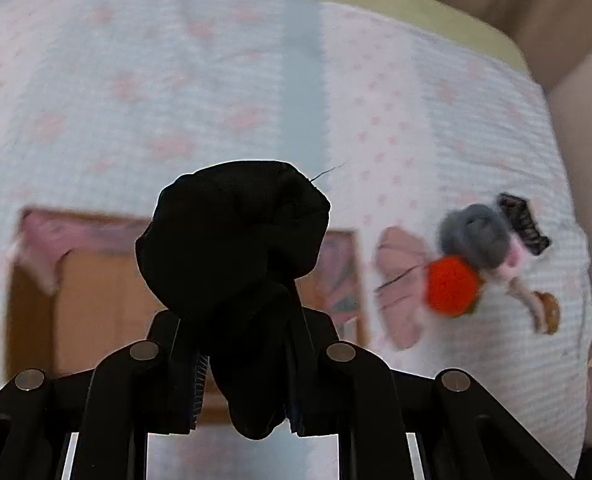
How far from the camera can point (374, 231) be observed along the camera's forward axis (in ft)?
1.596

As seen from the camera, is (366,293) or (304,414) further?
(366,293)

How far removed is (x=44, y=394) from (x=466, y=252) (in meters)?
0.462

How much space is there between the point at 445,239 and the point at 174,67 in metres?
0.448

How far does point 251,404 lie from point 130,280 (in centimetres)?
33.6

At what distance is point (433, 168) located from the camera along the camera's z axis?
0.543 m

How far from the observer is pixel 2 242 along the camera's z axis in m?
0.357

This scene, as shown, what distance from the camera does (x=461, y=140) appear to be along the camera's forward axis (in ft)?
1.893

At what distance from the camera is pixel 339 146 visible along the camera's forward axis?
51.1cm

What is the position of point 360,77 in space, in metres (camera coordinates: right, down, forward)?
(0.109, -0.254, 0.559)

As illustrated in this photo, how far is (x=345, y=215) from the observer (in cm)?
48.3

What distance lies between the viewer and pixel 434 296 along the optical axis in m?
0.447

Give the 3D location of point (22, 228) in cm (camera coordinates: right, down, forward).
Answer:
(-25.2, -0.4, 28.6)

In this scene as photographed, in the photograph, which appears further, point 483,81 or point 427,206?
point 483,81

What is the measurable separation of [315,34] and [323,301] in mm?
429

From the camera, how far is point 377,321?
45.2cm

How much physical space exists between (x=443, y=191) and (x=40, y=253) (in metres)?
0.531

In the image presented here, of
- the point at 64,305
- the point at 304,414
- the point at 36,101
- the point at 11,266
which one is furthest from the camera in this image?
the point at 36,101

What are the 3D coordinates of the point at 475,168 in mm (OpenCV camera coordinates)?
(299, -107, 567)

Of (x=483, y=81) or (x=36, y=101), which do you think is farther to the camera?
(x=483, y=81)

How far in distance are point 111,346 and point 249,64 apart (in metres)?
0.427

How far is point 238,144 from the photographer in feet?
1.554

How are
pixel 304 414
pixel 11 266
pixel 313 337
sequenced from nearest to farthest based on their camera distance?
pixel 304 414
pixel 313 337
pixel 11 266
